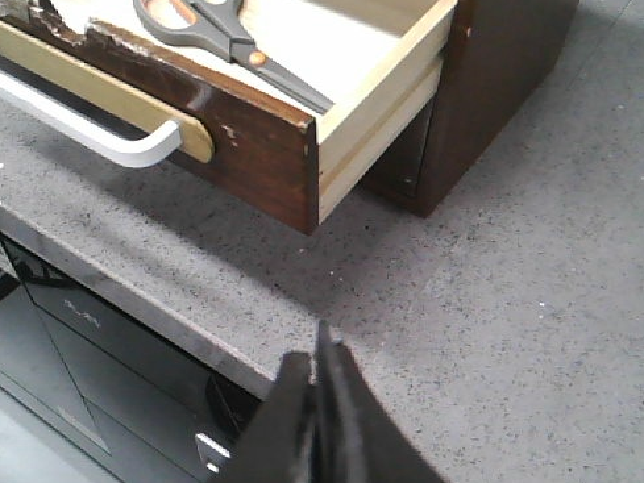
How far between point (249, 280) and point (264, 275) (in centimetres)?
1.1

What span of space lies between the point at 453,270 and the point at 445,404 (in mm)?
103

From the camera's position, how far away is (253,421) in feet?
0.291

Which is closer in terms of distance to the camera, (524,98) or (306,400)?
(306,400)

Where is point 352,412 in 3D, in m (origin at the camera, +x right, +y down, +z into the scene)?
(0.004, 0.023, 0.089)

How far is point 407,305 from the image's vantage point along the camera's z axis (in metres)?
0.438

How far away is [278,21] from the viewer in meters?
0.439

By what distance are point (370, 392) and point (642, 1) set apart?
2.456 feet

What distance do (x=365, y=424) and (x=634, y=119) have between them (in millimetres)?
571

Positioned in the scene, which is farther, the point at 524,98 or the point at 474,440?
the point at 524,98

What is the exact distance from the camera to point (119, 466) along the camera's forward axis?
1.066 m

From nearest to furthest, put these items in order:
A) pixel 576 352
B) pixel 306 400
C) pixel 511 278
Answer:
pixel 306 400 < pixel 576 352 < pixel 511 278

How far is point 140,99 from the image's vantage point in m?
0.330

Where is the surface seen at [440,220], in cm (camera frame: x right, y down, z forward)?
(8.9, -1.6, 48.9)

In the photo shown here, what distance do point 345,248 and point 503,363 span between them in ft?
0.435

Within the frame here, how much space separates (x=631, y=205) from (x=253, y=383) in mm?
317

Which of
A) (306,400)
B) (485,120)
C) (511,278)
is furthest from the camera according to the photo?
(485,120)

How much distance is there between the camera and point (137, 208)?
48.8 centimetres

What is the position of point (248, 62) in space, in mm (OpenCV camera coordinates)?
(-46, -113, 404)

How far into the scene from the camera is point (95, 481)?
1.209 m

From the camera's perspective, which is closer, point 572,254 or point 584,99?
point 572,254

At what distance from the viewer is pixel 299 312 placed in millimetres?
434

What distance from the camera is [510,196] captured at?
50.8cm
